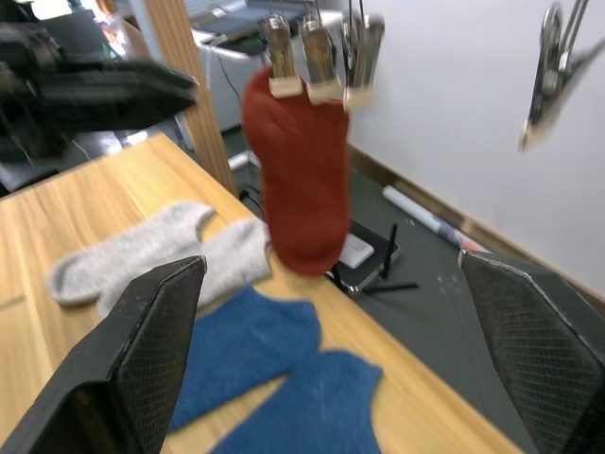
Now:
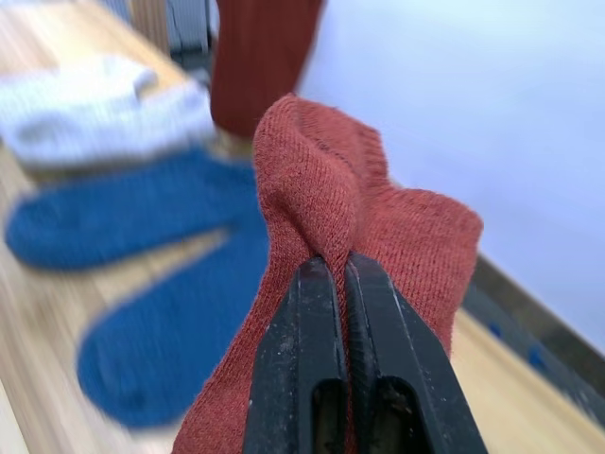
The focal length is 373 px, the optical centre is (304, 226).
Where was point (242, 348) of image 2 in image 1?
on the gripper
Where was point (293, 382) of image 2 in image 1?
on the gripper
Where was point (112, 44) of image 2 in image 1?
[180, 183]
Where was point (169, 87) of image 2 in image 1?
[227, 224]
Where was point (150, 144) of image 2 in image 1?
[213, 287]
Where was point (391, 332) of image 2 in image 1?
on the gripper
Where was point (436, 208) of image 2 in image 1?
moved
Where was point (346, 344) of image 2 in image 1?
on the gripper
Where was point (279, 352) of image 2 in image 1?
on the gripper
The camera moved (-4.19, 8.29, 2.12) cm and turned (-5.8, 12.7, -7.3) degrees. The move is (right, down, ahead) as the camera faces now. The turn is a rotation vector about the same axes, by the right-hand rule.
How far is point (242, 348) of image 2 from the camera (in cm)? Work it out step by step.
Same point in image 1: it moves with the camera, so can't triangulate
Estimated depth ≈ 10.4 cm
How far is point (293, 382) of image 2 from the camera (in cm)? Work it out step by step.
Same point in image 1: it moves with the camera, so can't triangulate
Estimated depth ≈ 5.9 cm
